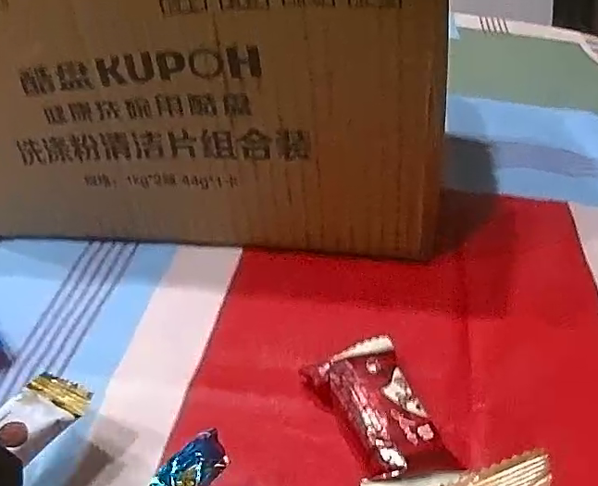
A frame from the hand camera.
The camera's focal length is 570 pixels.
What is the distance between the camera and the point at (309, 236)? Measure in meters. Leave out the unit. 0.241
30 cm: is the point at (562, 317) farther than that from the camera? no
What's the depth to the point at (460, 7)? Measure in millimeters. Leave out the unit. 1294
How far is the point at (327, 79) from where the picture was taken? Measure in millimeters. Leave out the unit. 195
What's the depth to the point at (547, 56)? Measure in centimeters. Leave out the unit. 48.9
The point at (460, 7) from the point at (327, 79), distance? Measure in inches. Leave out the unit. 50.6
